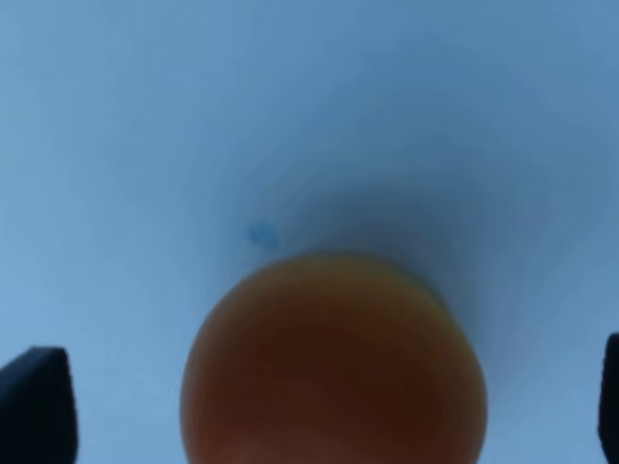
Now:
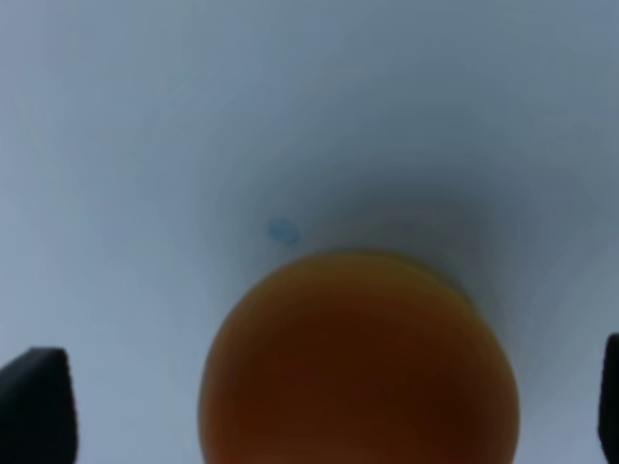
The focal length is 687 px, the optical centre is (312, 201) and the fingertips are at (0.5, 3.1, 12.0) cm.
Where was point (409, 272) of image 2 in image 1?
[382, 275]
